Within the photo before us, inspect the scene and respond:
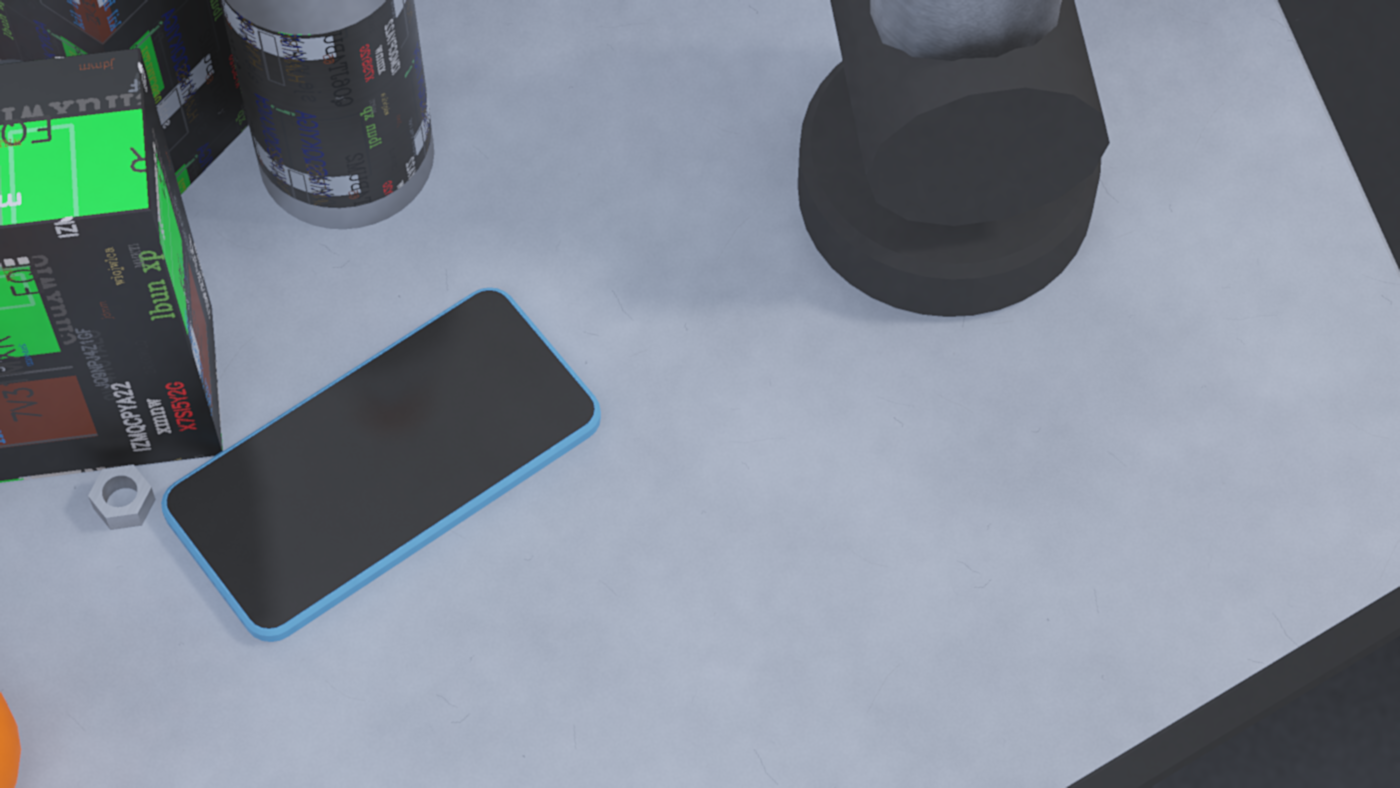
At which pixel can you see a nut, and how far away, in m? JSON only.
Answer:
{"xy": [118, 482], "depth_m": 1.096}

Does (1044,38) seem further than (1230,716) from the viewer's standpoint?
Yes

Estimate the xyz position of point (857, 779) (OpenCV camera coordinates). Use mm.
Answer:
(53, 130, 1048)

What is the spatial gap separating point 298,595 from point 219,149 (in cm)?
19.0

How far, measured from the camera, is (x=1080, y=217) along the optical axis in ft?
3.665

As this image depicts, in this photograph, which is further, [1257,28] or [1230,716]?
[1257,28]

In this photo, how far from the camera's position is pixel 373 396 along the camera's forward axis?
110.9 centimetres

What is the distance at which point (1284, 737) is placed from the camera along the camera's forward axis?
1.907ft

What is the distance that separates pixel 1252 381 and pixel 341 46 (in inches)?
13.68

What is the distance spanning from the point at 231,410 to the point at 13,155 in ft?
0.567

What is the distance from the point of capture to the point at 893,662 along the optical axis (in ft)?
3.506

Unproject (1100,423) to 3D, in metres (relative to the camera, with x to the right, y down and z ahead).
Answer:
(0.144, 0.011, 1.113)

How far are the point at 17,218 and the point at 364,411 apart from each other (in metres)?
0.183

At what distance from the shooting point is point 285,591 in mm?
1073

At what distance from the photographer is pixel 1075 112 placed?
3.404ft

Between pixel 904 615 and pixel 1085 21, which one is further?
pixel 1085 21

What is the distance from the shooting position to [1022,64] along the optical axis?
1024 mm

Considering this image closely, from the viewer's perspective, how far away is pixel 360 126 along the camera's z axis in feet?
3.596
